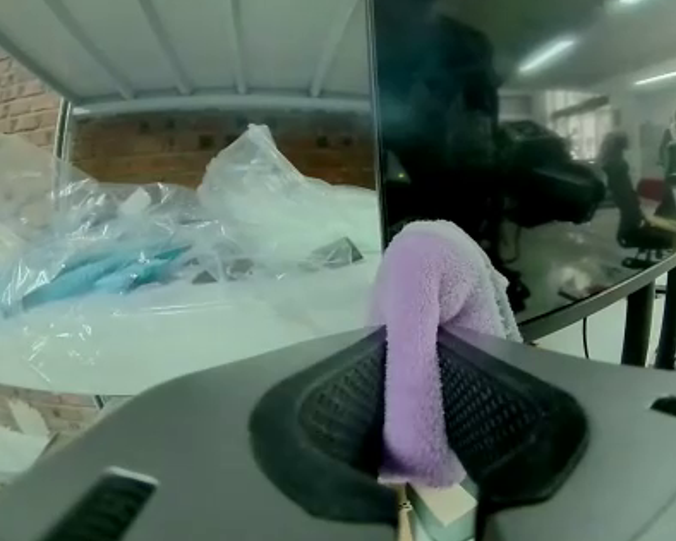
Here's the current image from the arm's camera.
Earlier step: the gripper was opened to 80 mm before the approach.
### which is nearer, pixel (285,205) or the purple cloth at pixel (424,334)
the purple cloth at pixel (424,334)

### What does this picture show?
A gripper holds a fuzzy purple cloth in front of a white shelf with clear plastic bags on it, beside a dark, glossy screen-like panel.

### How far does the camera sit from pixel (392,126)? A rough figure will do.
10 cm

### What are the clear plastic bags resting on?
The clear plastic bags are on a white shelf.

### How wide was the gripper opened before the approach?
It was opened to 80 mm.

